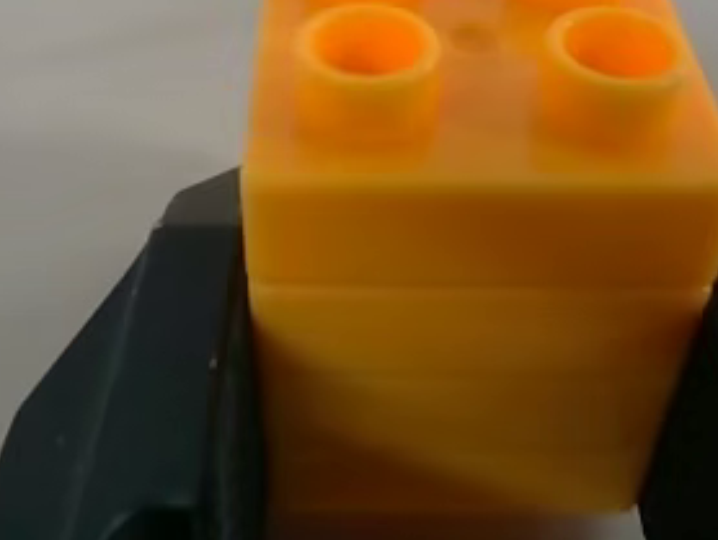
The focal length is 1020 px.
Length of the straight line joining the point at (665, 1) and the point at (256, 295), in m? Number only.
0.038

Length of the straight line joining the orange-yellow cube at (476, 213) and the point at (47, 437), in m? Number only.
0.029

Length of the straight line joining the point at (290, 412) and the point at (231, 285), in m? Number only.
0.012

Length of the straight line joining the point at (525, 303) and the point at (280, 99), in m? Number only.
0.022

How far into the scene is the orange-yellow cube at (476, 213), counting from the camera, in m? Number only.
0.065

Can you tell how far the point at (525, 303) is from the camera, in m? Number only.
0.069

